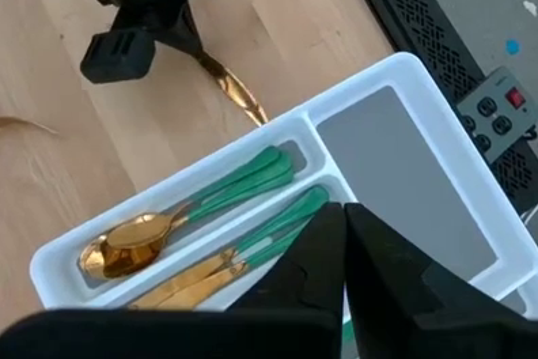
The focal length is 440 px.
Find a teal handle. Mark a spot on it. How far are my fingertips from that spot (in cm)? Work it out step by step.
Where the fingertips would meet: at (343, 215), depth ≈ 10.9 cm
Teal handle: at (269, 178), depth ≈ 41.8 cm
Ahead = object depth - fingertip depth = 41.8 - 10.9 = 30.9 cm
Right of the fingertips ≈ -4.0 cm
Down from the fingertips ≈ 1.7 cm
Straight-line distance = √(ahead² + right² + down²) = √(30.9² + (-4.0)² + 1.7²) = 31.2 cm
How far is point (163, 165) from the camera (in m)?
0.422
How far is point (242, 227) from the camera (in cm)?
39.6
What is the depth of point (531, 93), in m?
1.461
